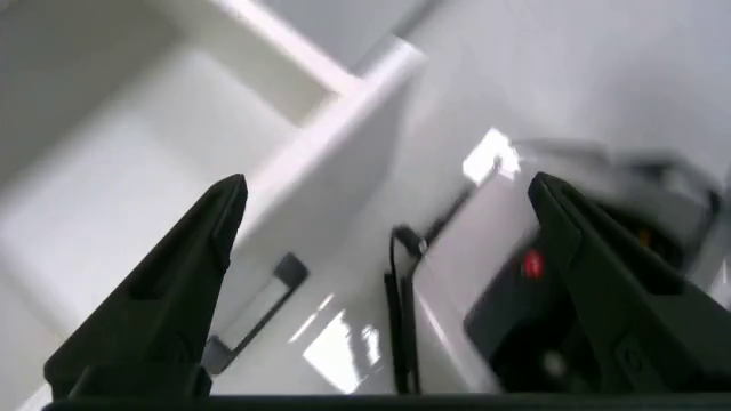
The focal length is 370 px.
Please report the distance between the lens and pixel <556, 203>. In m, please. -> 0.115 m
